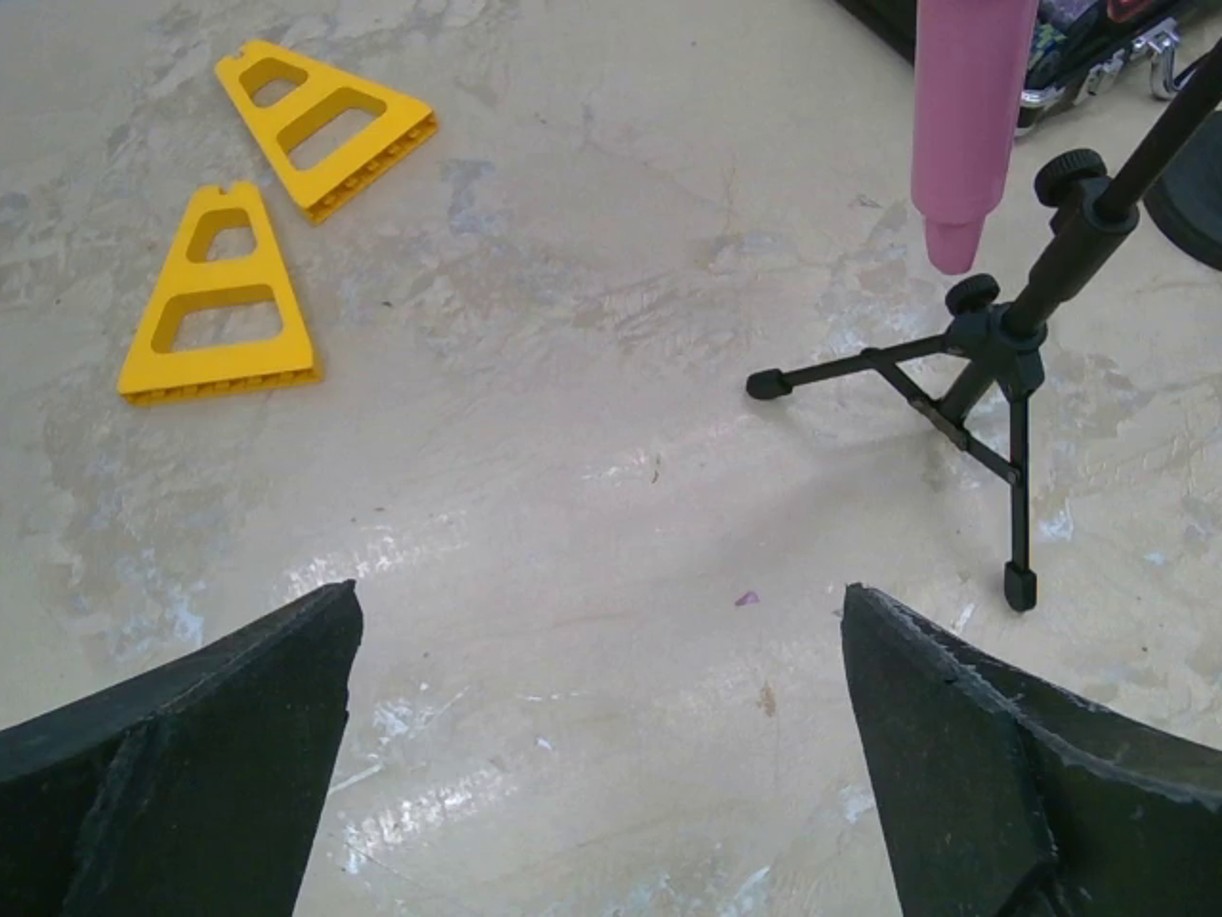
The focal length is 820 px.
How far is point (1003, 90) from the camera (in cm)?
24.7
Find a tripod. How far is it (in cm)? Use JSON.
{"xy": [993, 335], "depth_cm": 32.1}
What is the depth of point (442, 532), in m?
0.39
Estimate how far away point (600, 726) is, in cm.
35.4
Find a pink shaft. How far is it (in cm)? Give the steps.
Position in the image: (972, 52)
Opposite edges: (914, 132), (1012, 138)
Size in pixels = √((1012 - 914)² + (138 - 132)²) = 98 px
True size ≈ 3.0 cm
Distance from the camera = focal length × true size / size in pixels = 820 × 3.0 / 98 = 25.1 cm
